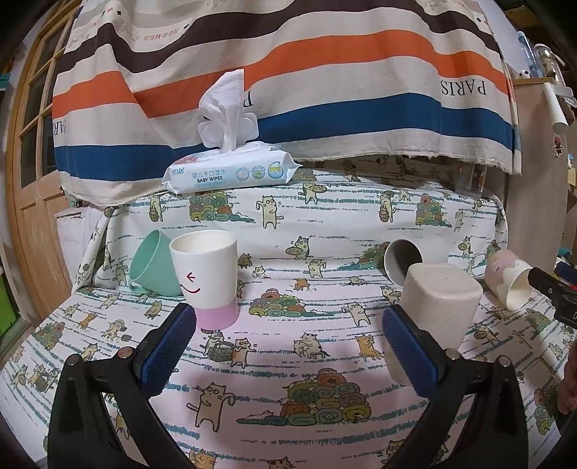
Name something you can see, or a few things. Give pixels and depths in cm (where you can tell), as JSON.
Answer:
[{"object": "wooden door", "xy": [32, 180]}, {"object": "beige cup", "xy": [438, 307], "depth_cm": 12.9}, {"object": "striped hanging cloth", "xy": [289, 90], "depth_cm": 33.3}, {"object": "pink-and-white cup", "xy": [507, 276]}, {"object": "grey-white cup", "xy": [404, 258], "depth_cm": 36.1}, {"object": "mint cup", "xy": [153, 263], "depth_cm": 26.4}]

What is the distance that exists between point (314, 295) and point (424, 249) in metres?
0.19

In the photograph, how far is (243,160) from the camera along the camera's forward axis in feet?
1.02

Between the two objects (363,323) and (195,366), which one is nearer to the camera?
(195,366)

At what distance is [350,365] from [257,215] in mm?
248

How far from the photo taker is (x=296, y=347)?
22.1 cm

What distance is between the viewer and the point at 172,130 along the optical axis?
34.8cm

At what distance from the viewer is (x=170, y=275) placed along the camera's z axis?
0.28 m

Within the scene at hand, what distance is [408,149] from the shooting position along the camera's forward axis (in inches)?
11.89

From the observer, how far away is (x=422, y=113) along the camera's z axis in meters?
0.27

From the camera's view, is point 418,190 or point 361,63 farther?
point 418,190

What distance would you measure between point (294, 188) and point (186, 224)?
0.19 metres

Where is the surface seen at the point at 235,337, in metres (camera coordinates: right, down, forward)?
(-0.059, 0.111, 0.233)

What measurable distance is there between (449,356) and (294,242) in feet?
0.99

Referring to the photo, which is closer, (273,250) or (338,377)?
(338,377)

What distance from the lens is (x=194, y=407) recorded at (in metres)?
0.14

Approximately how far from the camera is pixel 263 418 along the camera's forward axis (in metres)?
0.14

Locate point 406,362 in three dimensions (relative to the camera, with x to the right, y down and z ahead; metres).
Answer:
(0.051, 0.051, 0.074)
